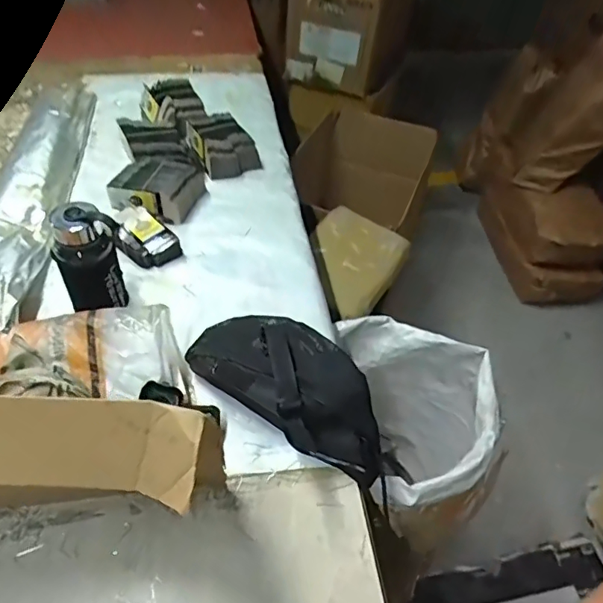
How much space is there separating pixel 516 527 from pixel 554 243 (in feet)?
3.230

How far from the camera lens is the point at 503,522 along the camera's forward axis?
1.389 meters

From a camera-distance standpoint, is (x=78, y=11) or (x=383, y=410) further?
(x=78, y=11)

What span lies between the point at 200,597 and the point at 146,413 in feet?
0.875

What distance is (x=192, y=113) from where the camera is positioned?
1.113 metres

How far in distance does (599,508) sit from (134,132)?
1.445 meters

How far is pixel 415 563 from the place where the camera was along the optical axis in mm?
1216

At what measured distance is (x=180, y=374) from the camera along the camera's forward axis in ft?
2.253

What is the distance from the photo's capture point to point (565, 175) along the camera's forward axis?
7.014 feet

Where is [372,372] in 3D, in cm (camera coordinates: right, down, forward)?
(14.9, 15.2, 107.3)

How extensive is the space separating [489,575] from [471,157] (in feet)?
4.911

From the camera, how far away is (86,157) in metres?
1.052

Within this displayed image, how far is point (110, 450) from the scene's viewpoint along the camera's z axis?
1.327ft

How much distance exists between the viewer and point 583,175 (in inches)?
89.49

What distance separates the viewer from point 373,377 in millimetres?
1082

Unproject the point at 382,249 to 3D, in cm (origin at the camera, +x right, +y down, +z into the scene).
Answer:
(19.2, -12.2, 122.0)

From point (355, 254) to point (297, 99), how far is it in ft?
3.244

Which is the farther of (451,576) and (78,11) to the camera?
(78,11)

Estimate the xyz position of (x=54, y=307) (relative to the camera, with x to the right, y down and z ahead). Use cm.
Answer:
(-39.8, 1.1, 80.4)

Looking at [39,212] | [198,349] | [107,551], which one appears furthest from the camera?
[39,212]

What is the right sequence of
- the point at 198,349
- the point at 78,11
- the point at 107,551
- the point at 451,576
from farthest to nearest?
the point at 78,11 > the point at 451,576 > the point at 198,349 > the point at 107,551

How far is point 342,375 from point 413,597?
881 millimetres

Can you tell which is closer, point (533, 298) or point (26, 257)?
point (26, 257)
